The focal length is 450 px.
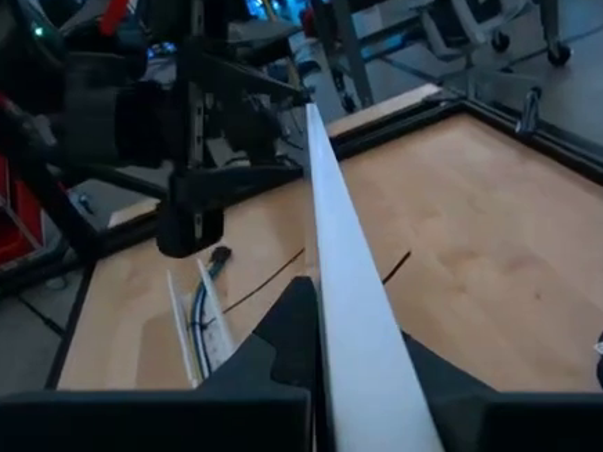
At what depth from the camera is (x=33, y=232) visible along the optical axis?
2.229 meters

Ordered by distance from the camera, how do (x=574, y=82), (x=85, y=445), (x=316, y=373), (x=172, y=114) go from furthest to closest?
1. (x=574, y=82)
2. (x=172, y=114)
3. (x=316, y=373)
4. (x=85, y=445)

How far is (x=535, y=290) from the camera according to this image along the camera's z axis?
468 mm

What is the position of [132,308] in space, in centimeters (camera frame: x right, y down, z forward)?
(-25.3, 12.4, 65.5)

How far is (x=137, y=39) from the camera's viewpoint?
11.72 inches

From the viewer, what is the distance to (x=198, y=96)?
12.14 inches

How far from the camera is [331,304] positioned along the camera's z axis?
0.283 feet

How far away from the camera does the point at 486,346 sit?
434mm

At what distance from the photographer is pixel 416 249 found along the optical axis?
576 mm

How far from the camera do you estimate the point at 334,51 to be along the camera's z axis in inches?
101.03

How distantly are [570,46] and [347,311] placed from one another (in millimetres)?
3562

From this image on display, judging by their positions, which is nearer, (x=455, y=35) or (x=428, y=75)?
(x=455, y=35)

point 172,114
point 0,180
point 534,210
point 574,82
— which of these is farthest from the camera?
point 574,82

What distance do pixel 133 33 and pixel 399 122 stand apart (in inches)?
24.77

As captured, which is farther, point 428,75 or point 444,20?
point 428,75

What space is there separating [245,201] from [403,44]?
232.5 cm

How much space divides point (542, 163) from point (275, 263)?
39.4cm

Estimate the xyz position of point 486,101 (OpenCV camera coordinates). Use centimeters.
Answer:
(32.2, -21.8, 80.3)

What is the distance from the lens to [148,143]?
0.980 ft

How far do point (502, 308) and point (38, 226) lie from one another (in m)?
2.405

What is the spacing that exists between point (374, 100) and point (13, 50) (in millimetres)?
2685

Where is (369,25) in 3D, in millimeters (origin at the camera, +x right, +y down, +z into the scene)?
(437, -1296, 2912)
